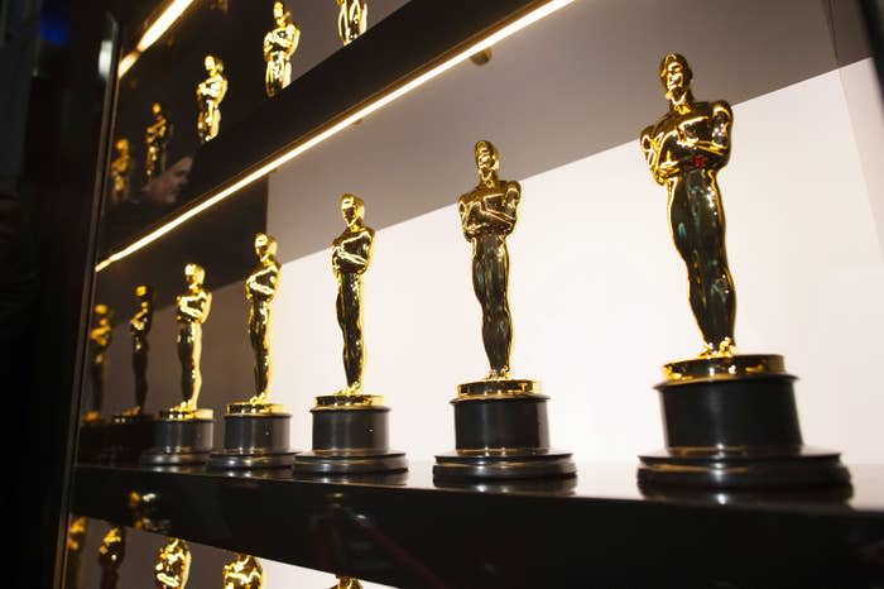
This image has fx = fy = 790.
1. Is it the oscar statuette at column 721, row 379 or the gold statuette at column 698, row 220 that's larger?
the oscar statuette
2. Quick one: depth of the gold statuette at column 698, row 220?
around 63.0 centimetres
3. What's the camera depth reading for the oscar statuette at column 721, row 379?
around 56.8 centimetres
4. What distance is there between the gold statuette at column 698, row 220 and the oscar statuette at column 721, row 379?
around 13.6 centimetres
